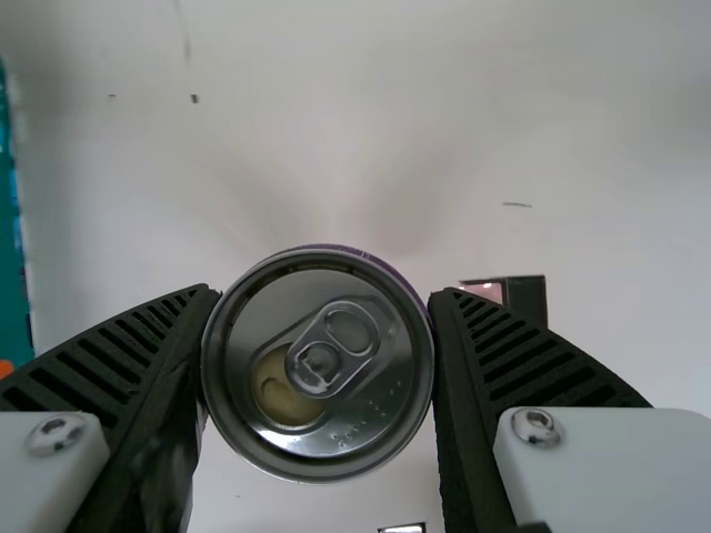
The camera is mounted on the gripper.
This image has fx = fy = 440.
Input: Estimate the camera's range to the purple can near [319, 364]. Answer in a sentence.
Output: The purple can near [319, 364] lies at roughly 4.0 in from the camera.
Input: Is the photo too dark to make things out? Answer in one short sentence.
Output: No, the scene is lit well enough to see things clearly.
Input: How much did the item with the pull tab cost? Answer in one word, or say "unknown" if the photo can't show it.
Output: Unknown
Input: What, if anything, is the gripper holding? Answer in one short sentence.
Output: The gripper is holding an opened drink can between its two black fingers.
